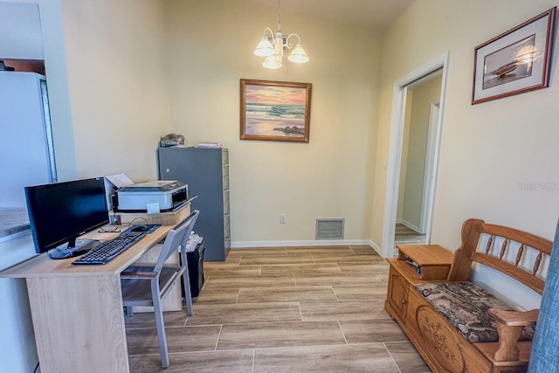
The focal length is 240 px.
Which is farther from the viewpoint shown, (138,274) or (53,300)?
(138,274)

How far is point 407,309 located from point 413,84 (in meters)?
2.36

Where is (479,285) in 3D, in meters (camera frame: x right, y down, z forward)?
(1.39, 0.69, 1.65)

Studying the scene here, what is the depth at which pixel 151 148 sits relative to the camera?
8.77 feet

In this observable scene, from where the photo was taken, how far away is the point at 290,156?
10.8ft

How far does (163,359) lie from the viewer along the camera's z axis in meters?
1.49

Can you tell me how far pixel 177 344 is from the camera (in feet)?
5.52

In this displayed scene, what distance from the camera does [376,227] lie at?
11.0ft

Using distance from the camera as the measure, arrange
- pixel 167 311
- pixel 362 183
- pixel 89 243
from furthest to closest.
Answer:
pixel 362 183 > pixel 167 311 > pixel 89 243

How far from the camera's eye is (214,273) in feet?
8.73

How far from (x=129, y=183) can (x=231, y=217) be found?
147cm

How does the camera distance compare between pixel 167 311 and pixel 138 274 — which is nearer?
pixel 138 274

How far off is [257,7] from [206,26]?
681 mm

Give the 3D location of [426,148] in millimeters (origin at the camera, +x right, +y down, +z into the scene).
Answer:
(2488, -635, 4012)

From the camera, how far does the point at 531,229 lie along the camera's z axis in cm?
133

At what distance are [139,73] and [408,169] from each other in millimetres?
4415

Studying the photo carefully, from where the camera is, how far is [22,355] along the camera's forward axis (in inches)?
48.7

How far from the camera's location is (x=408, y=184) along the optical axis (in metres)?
4.46

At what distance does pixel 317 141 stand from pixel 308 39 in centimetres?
132

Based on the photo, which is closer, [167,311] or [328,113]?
[167,311]

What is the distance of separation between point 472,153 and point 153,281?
2.34 metres

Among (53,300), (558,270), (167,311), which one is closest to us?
(558,270)

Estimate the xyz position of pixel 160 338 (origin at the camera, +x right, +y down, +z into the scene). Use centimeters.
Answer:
(-74, 94, 147)
